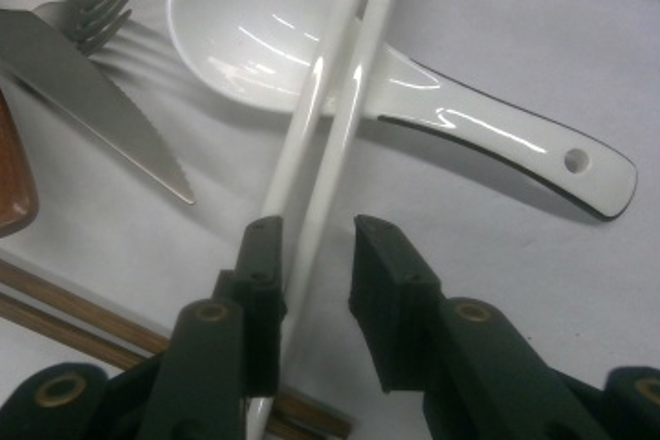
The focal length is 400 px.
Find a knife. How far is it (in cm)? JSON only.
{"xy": [35, 52], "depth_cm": 12.9}
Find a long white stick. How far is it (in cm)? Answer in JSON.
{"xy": [299, 275], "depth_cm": 11.6}
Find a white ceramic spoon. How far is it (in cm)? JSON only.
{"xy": [246, 41], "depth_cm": 11.3}
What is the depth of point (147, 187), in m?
0.128
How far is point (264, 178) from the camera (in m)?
0.123
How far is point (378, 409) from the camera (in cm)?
11.1
